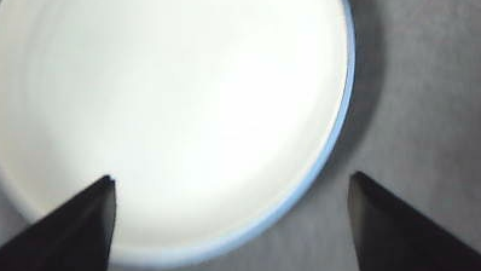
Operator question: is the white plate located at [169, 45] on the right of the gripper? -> no
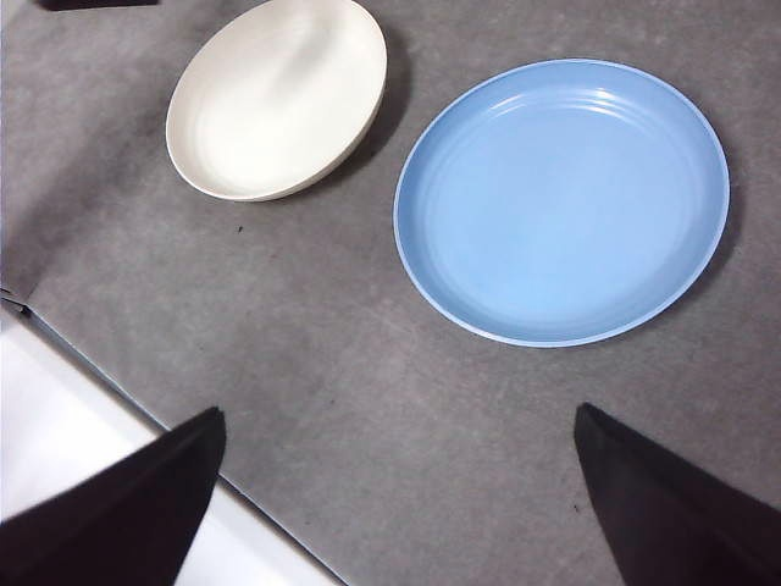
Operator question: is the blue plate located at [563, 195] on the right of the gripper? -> yes
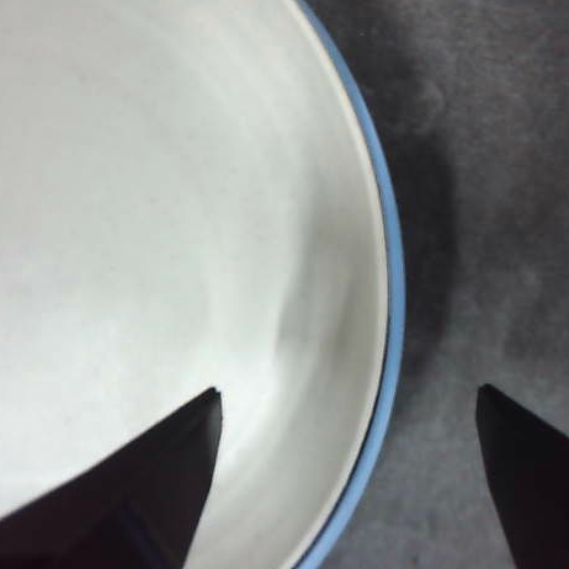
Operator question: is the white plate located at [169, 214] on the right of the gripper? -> no
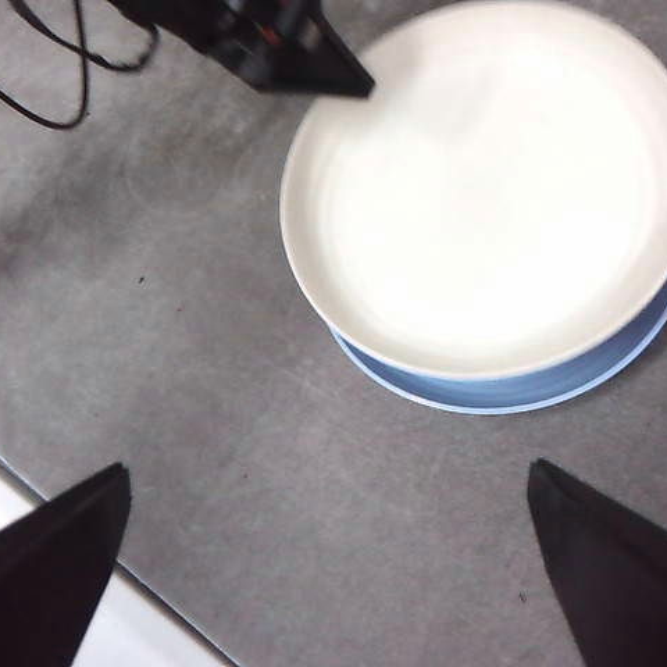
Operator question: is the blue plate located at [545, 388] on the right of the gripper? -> yes
